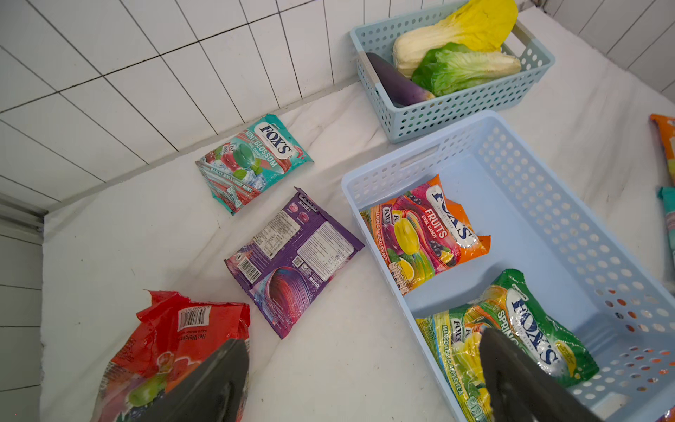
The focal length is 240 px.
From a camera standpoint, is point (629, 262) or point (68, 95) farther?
point (68, 95)

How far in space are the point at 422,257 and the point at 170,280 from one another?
35.8 centimetres

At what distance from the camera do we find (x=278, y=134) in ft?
1.355

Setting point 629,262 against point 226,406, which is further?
point 629,262

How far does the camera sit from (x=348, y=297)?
32.8 centimetres

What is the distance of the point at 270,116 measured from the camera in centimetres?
43.6

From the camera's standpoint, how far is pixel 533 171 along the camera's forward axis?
1.028 feet

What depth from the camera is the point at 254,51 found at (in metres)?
0.373

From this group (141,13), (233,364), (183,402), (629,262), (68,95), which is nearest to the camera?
(183,402)

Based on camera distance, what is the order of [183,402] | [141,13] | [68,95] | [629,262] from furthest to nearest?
[68,95] > [141,13] > [629,262] > [183,402]

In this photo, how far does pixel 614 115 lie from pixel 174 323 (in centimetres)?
77.6

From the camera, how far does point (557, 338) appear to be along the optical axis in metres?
0.276

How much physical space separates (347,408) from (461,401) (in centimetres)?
12.9

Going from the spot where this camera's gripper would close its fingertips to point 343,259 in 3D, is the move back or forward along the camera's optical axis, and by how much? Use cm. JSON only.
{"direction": "forward", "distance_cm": 23.4}

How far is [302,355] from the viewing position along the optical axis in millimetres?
302

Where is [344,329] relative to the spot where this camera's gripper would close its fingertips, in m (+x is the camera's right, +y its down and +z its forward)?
(-0.007, 0.094, 0.218)

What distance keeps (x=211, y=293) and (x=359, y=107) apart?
389 mm

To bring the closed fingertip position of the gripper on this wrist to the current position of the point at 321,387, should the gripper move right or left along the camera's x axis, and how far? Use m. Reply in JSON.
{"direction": "left", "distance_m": 0.035}

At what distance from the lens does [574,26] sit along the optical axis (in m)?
0.541

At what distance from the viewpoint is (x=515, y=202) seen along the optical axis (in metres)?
0.360

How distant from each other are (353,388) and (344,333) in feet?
0.190

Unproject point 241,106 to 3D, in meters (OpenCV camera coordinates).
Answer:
(-0.197, -0.181, 0.433)

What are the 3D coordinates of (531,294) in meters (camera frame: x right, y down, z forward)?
(0.229, 0.097, 0.299)

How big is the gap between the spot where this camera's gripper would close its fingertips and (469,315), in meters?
0.242

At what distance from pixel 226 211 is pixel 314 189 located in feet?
0.474

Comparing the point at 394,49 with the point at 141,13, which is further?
the point at 394,49

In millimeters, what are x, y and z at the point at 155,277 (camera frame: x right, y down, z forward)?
(-283, 90, 345)
